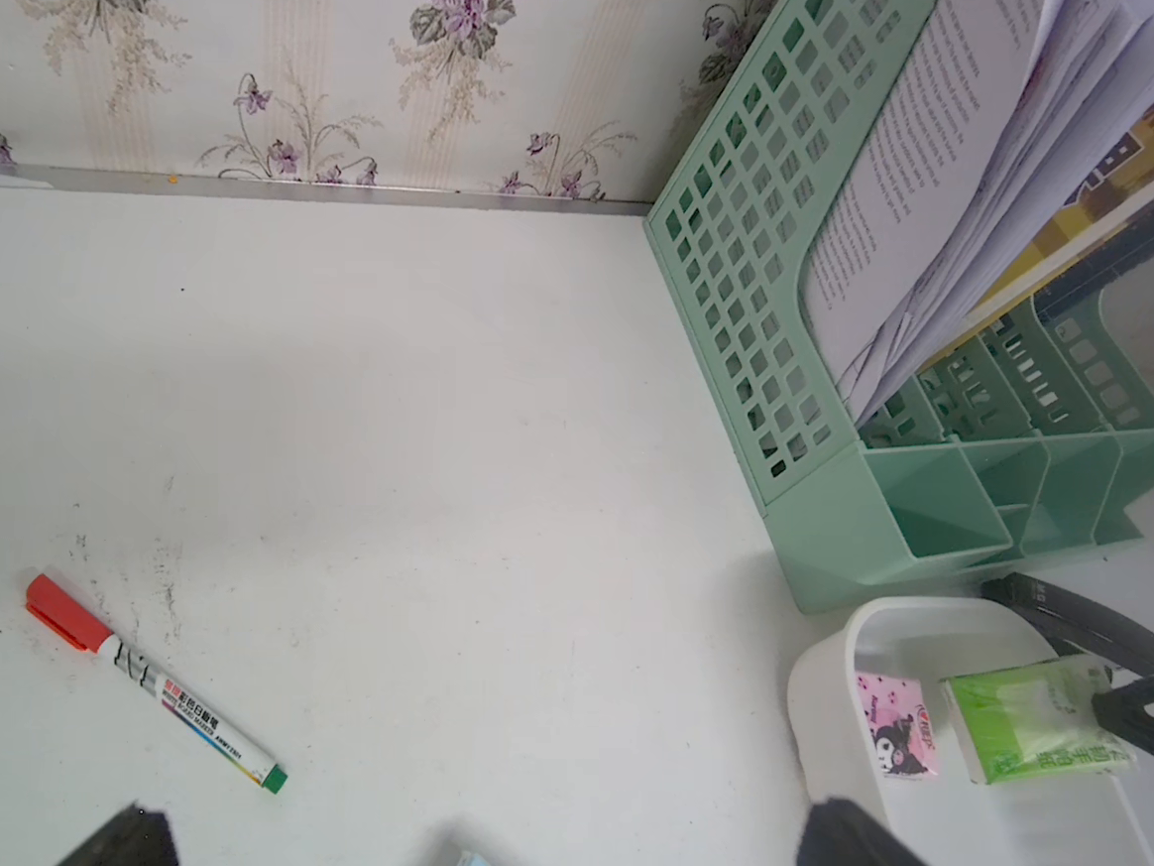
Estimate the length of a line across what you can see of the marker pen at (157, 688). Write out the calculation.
Actual size ~ 14.2 cm
Opposite edges: (29, 587), (281, 786)
Size in pixels = sqrt((281 - 29)**2 + (786 - 587)**2) = 321 px
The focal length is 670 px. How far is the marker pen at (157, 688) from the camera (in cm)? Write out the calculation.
Depth = focal length * actual size / size in pixels = 670 * 14.2 / 321 = 29.6 cm
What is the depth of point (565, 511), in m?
0.415
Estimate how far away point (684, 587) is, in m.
0.414
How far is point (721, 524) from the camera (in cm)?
44.5
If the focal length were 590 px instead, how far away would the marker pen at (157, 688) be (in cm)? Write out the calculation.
Depth = focal length * actual size / size in pixels = 590 * 14.2 / 321 = 26.1 cm
